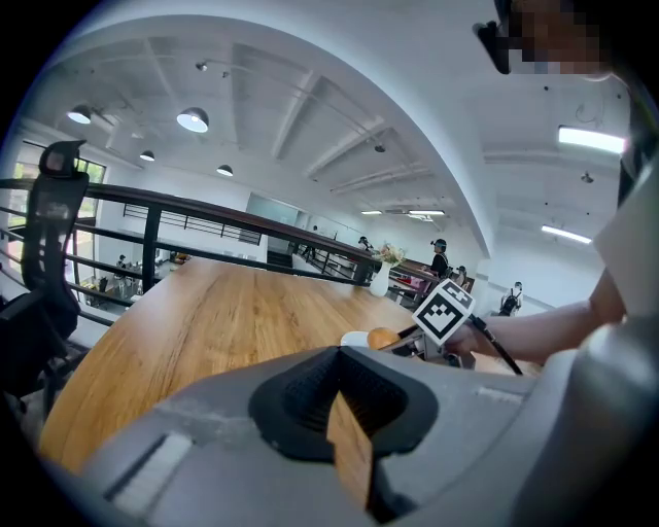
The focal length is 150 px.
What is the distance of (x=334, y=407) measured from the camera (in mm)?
173

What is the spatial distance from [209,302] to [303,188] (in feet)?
20.738

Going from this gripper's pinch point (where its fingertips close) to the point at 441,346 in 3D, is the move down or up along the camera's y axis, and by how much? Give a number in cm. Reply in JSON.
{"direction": "down", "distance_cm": 7.5}

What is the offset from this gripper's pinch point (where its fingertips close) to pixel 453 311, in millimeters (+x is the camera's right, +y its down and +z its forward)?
(169, 14, 81)

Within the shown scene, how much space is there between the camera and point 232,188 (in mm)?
4560

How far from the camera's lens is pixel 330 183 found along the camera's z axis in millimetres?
5915

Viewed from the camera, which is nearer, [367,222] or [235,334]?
[235,334]

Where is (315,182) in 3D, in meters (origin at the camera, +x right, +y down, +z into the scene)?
(-0.707, -3.380, 5.848)

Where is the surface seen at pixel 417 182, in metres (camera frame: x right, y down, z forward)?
(2.295, -2.270, 3.643)

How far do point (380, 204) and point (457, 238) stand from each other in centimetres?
290.3

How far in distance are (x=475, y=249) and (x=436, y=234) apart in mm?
1300

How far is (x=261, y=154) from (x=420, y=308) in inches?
262.26

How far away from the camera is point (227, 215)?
617 millimetres

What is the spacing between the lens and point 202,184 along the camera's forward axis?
396.6cm

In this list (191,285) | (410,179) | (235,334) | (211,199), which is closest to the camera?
(235,334)

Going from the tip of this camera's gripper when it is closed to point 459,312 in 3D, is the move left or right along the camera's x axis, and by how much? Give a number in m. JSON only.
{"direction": "right", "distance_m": 0.176}

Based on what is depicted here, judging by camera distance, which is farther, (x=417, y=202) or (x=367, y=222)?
(x=367, y=222)

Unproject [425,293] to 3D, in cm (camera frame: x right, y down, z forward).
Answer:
(122.6, 37.1, 187.2)

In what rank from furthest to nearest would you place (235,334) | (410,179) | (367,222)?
(367,222), (410,179), (235,334)

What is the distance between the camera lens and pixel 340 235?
19.346 feet

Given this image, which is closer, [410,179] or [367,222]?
[410,179]

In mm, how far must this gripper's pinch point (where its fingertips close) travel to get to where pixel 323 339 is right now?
252

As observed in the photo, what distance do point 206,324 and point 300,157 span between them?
6.061 m

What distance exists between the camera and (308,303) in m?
0.501

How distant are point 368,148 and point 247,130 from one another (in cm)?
358.6

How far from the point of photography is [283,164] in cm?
517.8

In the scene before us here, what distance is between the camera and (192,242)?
3819 mm
